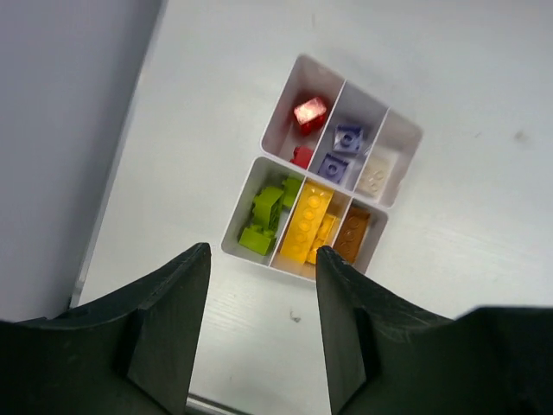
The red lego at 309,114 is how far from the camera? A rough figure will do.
36cm
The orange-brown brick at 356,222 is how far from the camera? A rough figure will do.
39cm
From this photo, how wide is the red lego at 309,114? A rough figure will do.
3cm
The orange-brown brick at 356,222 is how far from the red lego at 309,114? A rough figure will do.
13cm
